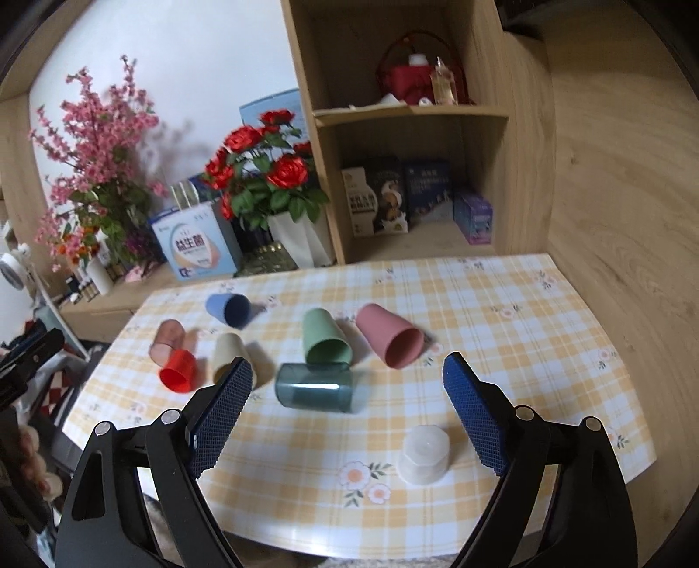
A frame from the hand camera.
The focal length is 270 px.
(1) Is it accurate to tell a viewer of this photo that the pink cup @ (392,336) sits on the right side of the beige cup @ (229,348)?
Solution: yes
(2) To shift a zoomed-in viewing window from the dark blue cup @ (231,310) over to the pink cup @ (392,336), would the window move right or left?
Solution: right
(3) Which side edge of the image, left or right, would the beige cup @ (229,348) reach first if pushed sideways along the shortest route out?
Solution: left
